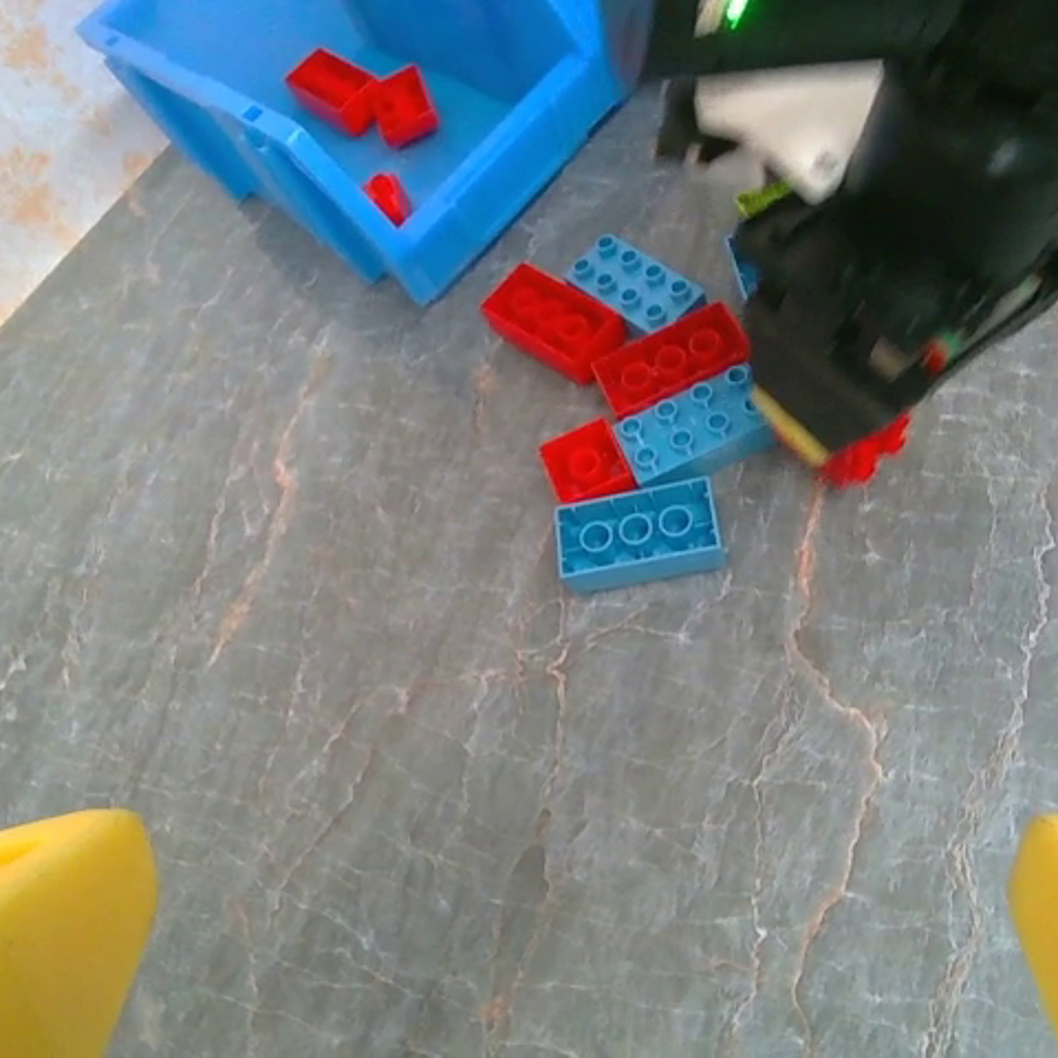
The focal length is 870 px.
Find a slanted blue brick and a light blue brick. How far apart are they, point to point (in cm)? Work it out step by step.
Slanted blue brick: at (651, 534), depth ≈ 34.0 cm
Light blue brick: at (704, 428), depth ≈ 35.5 cm
Gap in the image plane ≈ 4.9 cm
Depth gap = 35.5 − 34.0 = 1.5 cm
Distance = √(gap in the image plane² + depth gap²) = √(4.9² + 1.5²) = 5.1 cm
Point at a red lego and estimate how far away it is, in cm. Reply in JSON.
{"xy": [547, 318], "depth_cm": 40.8}
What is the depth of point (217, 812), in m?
0.367
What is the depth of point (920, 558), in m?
0.328
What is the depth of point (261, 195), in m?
0.531
